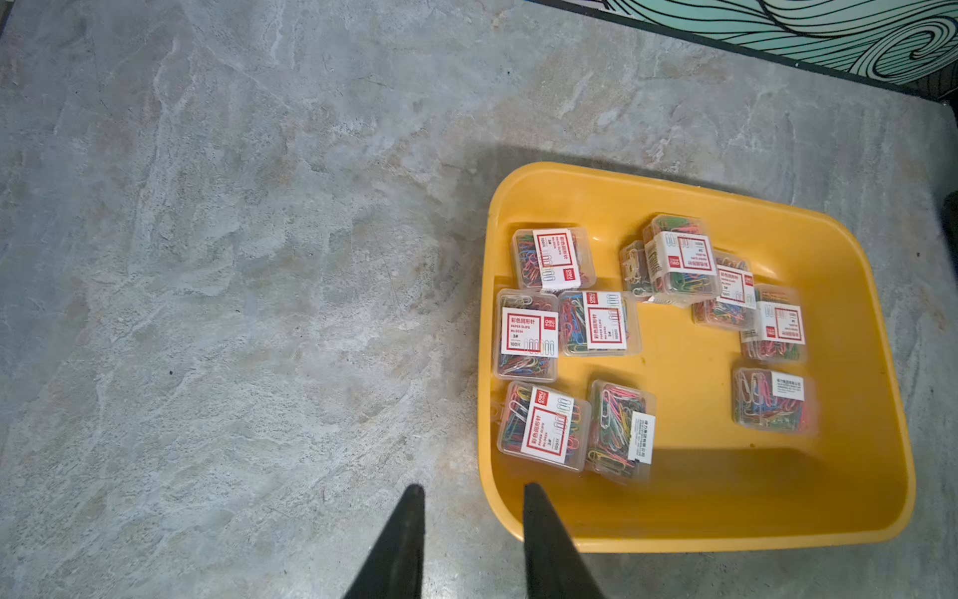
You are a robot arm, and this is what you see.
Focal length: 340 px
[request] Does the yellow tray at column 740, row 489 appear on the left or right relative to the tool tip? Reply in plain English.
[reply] The yellow tray at column 740, row 489? right.
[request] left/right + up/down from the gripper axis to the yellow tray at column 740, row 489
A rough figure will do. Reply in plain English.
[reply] The gripper should go 25 cm right and 19 cm down.
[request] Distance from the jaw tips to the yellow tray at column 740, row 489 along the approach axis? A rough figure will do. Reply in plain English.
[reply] About 14 cm, forward only.
